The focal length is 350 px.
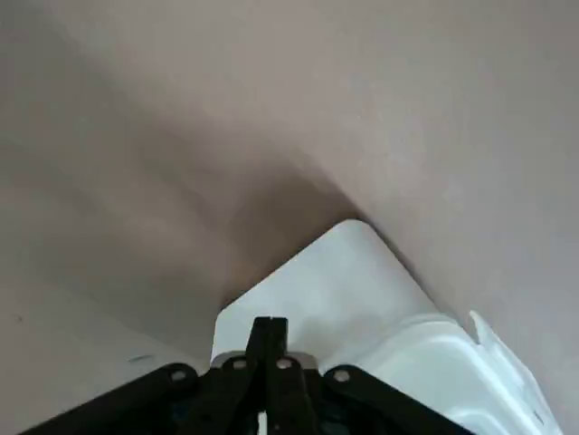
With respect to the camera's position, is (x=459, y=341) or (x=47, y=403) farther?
(x=47, y=403)

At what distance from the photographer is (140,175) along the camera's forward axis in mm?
200

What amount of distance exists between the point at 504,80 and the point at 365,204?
0.107 metres

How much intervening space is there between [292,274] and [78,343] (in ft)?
0.551

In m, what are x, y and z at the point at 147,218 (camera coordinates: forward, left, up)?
(0.213, 0.088, 0.002)

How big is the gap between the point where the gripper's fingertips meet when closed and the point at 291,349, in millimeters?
18

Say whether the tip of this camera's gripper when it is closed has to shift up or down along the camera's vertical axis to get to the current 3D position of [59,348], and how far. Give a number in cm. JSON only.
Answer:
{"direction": "down", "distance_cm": 4.1}

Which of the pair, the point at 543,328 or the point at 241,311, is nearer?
the point at 241,311

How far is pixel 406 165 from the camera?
8.67 inches

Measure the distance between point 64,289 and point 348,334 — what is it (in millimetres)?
190

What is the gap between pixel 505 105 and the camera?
210mm

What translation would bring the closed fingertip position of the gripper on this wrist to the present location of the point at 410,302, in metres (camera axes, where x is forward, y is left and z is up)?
(0.001, -0.062, 0.015)

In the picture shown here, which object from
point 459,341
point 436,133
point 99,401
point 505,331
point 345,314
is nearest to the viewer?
point 99,401

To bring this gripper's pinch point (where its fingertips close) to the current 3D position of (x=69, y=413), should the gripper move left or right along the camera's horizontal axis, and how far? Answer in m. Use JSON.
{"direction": "left", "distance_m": 0.047}

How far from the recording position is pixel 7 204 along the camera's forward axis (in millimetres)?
197

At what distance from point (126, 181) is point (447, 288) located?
24.4 cm

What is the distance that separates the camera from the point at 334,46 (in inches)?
7.16

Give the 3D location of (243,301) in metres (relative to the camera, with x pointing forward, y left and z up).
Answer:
(0.236, 0.032, -0.053)

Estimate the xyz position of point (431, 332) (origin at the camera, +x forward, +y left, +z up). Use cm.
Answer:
(13.7, -5.5, -4.3)

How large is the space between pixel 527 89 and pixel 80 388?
37.8cm

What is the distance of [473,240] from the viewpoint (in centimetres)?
25.8

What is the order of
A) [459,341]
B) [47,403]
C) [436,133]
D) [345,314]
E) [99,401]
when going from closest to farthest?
1. [99,401]
2. [459,341]
3. [345,314]
4. [436,133]
5. [47,403]

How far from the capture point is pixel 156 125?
18.8 cm

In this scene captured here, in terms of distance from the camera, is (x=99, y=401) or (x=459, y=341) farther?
(x=459, y=341)

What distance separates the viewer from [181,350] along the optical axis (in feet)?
0.884

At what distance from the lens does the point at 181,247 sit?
0.226 metres

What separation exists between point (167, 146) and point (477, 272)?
24.2 cm
